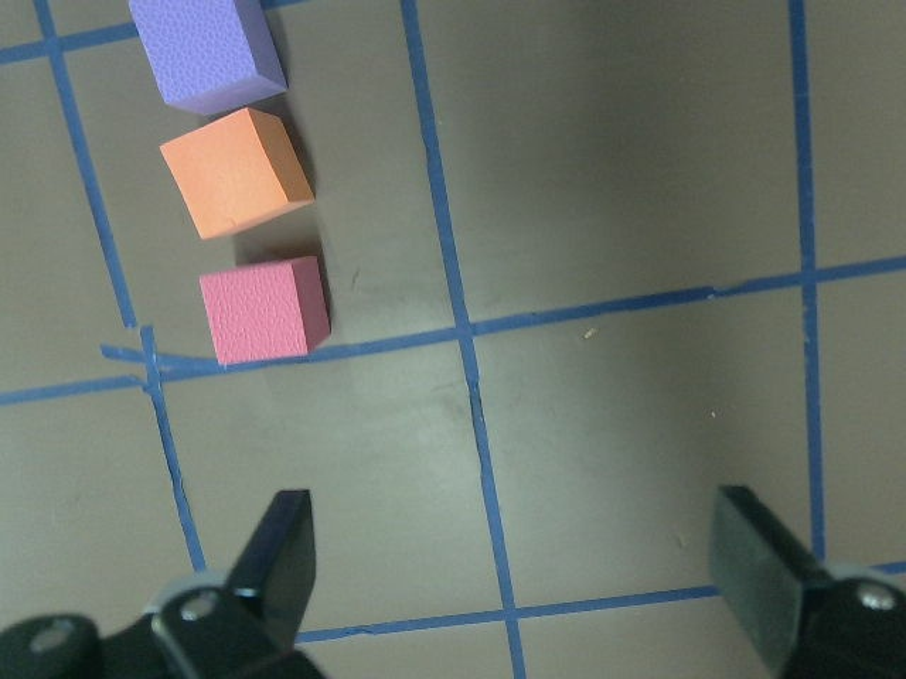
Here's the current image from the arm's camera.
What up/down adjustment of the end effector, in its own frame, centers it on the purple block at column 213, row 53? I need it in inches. 6.0 up
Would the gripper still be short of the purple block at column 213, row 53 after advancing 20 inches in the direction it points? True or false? False
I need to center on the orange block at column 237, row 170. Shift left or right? left
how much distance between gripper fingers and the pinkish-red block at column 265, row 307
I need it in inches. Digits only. 11.6
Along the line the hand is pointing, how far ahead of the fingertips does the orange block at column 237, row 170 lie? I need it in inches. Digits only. 10.0
